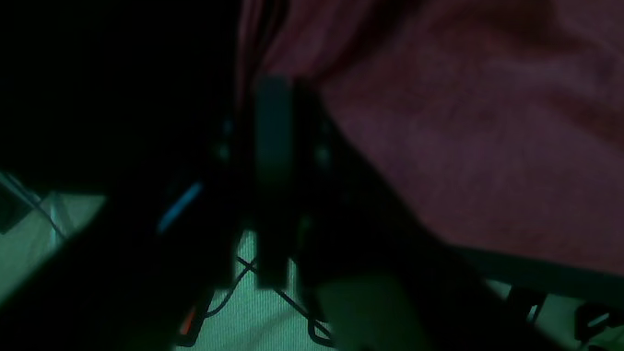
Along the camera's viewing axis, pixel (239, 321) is 1089 millimeters out.
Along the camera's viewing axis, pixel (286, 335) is 1159 millimeters out.
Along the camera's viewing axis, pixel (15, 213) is 782 millimeters out.
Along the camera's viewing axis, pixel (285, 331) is 1155 millimeters out.
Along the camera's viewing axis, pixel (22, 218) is 794 millimeters out.
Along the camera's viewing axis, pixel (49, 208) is 810 millimeters out.
